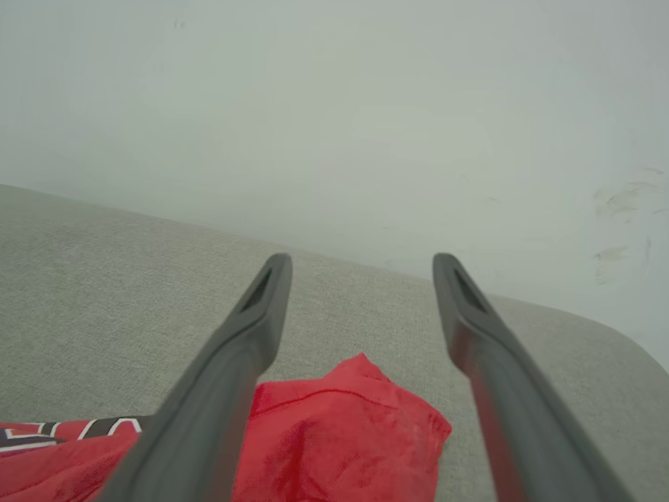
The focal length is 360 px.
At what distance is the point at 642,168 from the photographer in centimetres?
51.0

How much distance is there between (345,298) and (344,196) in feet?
0.951

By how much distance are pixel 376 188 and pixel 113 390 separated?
1.551 feet

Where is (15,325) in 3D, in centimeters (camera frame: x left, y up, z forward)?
(25.8, -6.0, 30.1)

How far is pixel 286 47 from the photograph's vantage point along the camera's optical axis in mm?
560

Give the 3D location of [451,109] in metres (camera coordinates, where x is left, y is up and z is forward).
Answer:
(-0.180, 0.219, 0.539)

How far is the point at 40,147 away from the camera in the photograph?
768 millimetres

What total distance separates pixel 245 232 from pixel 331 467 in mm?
576

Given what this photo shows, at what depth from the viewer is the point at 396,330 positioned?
35.3 cm

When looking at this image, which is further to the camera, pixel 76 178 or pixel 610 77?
pixel 76 178

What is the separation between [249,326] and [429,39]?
0.556 metres

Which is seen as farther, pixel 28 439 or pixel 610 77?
pixel 610 77

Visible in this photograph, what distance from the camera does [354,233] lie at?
2.184 ft

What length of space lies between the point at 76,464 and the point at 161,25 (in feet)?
2.122

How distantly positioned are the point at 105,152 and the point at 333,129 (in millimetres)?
469

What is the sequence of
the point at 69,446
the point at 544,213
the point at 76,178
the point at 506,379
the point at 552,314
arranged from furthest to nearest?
1. the point at 76,178
2. the point at 544,213
3. the point at 552,314
4. the point at 69,446
5. the point at 506,379

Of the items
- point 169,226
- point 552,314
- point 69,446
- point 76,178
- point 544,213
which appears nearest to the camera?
point 69,446

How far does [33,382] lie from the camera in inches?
10.21

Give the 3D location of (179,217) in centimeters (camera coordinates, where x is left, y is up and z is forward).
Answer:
(31.2, 6.9, 74.7)

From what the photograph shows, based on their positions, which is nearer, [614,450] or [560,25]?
[614,450]

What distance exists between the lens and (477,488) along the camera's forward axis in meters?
0.232

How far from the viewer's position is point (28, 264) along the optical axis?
37.8 cm

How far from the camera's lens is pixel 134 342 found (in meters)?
0.301
